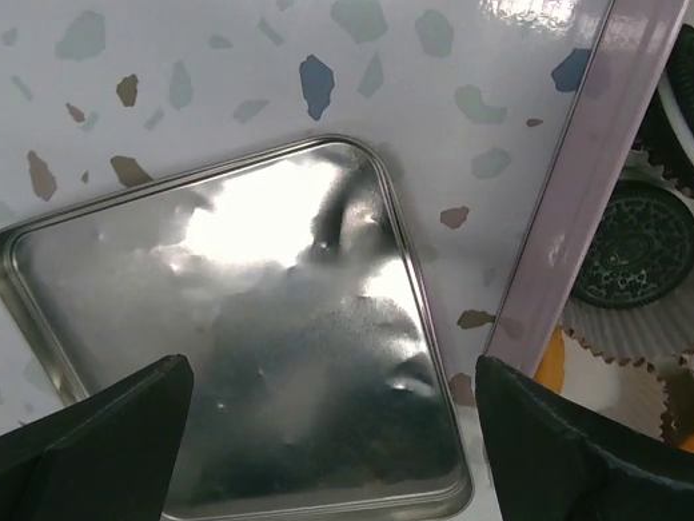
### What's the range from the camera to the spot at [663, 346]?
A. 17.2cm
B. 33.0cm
A. 17.2cm

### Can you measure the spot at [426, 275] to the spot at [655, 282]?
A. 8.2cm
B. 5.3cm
A. 8.2cm

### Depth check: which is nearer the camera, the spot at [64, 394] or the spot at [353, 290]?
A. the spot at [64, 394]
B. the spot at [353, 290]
B. the spot at [353, 290]

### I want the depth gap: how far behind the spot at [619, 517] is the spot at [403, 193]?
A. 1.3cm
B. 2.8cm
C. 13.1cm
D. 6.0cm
C. 13.1cm

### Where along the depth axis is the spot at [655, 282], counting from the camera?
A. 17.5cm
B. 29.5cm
A. 17.5cm

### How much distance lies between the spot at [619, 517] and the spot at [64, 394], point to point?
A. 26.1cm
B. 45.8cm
A. 26.1cm

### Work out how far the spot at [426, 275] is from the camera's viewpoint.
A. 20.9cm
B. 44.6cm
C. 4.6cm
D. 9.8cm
A. 20.9cm

